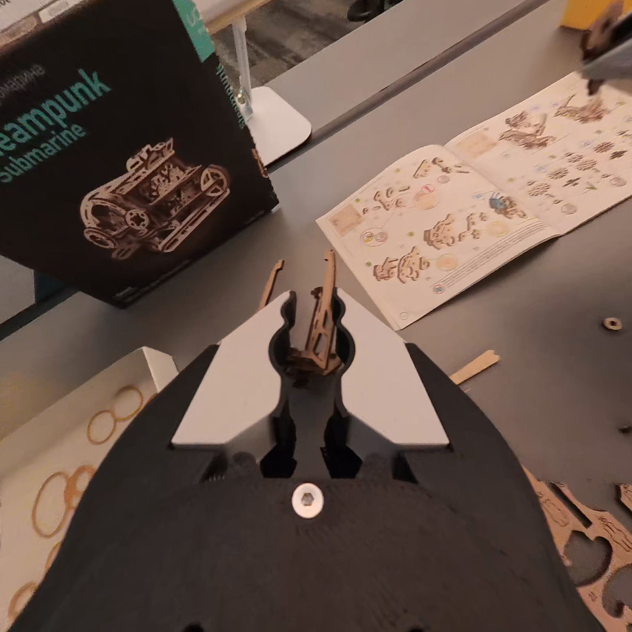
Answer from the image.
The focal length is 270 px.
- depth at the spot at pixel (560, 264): 7.9 in
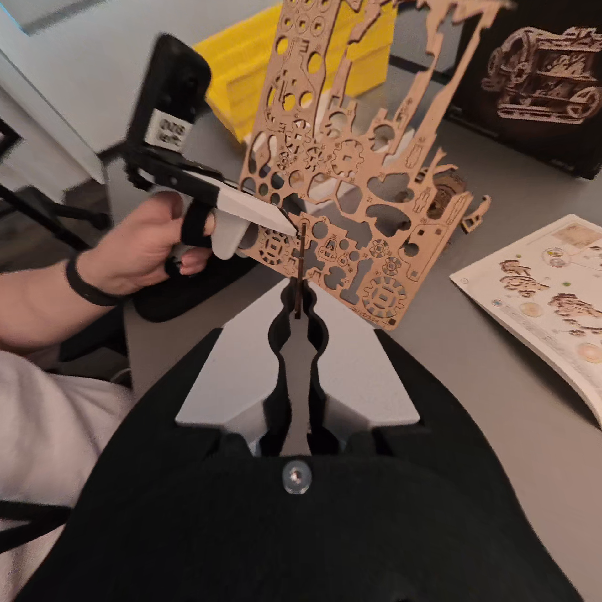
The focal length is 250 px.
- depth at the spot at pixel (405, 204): 6.5 in
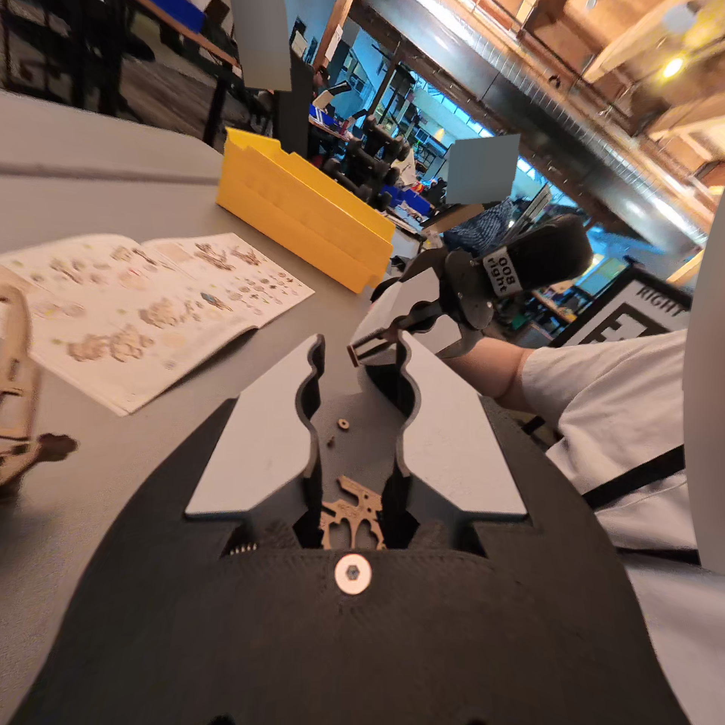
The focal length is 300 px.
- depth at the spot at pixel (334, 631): 1.7 in
